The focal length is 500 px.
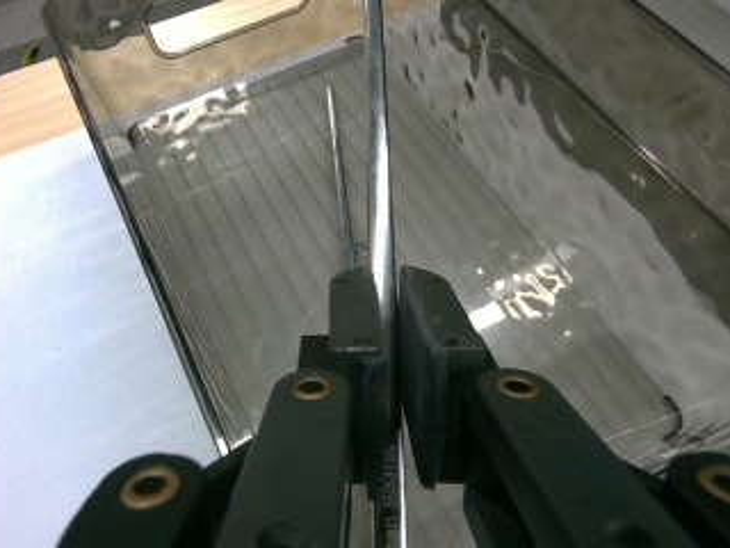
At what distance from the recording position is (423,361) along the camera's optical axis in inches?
3.09

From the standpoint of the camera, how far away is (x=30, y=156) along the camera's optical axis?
0.25 m

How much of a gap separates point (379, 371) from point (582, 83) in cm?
20.7

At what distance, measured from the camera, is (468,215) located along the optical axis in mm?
237

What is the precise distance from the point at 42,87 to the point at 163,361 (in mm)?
216

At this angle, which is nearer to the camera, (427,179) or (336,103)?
(427,179)

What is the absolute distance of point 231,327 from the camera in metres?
0.21

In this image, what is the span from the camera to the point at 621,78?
20.8 centimetres

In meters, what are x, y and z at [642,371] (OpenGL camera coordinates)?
(0.112, -0.039, -0.204)

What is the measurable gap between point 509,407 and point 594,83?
0.20m

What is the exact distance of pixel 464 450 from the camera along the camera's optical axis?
0.07 meters

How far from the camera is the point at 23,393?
197 mm

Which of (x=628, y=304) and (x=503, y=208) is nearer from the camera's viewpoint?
(x=628, y=304)

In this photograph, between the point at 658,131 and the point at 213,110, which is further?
the point at 213,110

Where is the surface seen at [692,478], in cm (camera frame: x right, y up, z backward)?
(3.6, -2.2, -5.5)

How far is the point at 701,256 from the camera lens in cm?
21.1

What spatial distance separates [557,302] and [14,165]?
0.914ft

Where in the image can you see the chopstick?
[379, 172]
